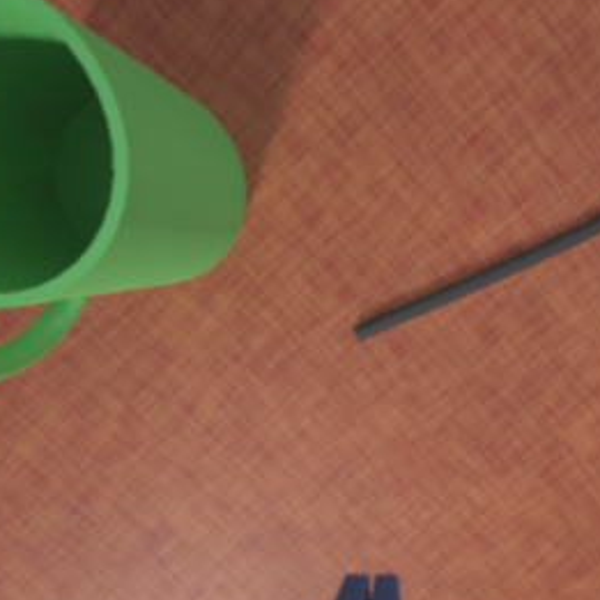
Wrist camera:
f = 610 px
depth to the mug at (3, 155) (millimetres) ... 231
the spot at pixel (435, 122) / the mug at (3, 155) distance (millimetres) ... 143
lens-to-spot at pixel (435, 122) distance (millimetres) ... 237
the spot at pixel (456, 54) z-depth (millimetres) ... 234
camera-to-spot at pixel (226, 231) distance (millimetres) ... 239
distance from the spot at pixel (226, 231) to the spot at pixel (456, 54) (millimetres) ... 104
